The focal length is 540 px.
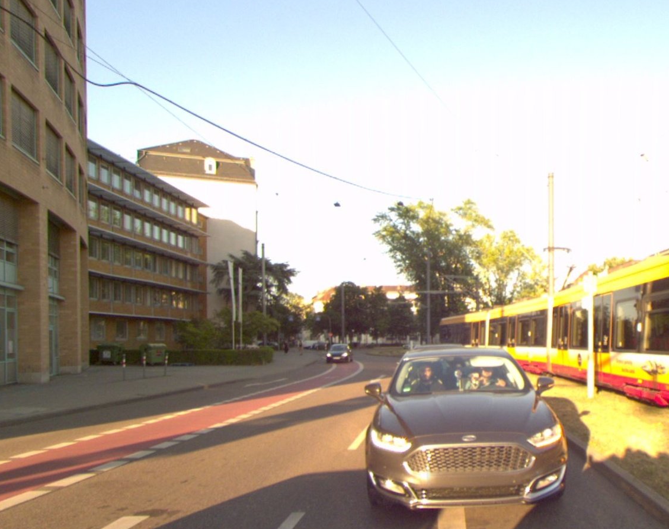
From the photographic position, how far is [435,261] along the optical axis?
68.7 m

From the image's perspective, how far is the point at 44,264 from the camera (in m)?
23.7

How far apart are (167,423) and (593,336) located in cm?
1016

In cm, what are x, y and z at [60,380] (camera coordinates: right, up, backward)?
(-1091, -500, -2476)

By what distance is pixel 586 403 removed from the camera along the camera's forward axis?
11618 mm

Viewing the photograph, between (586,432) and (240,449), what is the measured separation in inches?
226

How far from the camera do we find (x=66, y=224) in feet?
88.7

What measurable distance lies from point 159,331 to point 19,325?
113ft

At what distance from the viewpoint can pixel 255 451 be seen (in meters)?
8.72

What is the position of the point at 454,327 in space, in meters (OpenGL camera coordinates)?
(8.80, -4.43, -37.16)

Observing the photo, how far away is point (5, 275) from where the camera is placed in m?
22.3

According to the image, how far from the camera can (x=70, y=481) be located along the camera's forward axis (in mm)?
7554

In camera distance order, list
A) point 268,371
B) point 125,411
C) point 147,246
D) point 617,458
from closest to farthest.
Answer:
point 617,458
point 125,411
point 268,371
point 147,246

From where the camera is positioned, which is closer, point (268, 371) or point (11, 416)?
point (11, 416)

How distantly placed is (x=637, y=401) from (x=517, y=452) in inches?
343

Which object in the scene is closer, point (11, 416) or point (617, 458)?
point (617, 458)

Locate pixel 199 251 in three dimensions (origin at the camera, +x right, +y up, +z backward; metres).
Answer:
(-13.50, 1.04, -63.27)

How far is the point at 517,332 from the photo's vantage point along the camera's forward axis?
24172mm

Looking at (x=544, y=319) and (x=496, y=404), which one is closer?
(x=496, y=404)

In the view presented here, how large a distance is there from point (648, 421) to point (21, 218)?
74.4 ft

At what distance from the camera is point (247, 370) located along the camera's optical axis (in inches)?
1332

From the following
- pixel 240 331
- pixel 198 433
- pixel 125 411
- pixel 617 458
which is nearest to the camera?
pixel 617 458

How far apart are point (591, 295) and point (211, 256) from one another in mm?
58319
